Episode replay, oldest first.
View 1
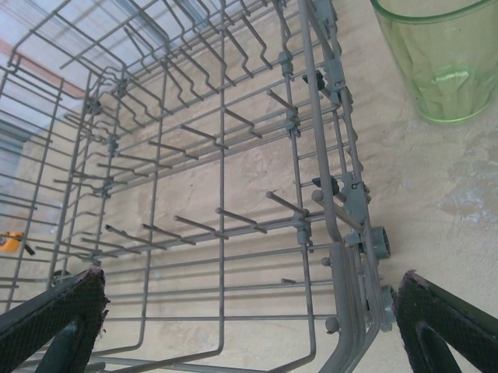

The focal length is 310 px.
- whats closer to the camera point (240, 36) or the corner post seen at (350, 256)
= corner post seen at (350, 256)
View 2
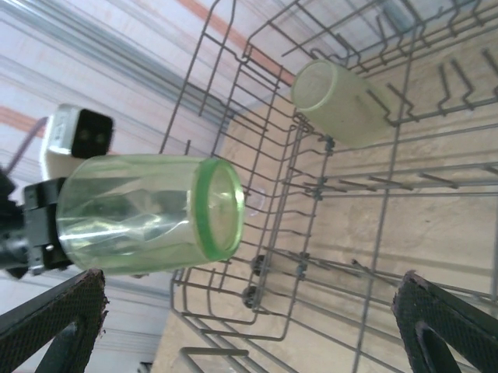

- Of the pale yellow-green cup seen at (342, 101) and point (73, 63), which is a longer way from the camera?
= point (73, 63)
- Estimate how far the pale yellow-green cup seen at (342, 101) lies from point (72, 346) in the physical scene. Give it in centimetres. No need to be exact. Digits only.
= 30
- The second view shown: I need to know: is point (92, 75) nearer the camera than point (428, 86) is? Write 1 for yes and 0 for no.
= 0
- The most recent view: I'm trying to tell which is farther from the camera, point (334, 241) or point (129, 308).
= point (129, 308)
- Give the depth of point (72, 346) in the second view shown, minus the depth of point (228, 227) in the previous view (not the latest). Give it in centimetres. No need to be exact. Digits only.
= -28
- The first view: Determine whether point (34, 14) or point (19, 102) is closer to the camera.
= point (34, 14)
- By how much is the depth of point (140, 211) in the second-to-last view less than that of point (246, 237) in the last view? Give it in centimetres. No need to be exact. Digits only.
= 16
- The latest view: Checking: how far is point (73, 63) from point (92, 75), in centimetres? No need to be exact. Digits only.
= 5
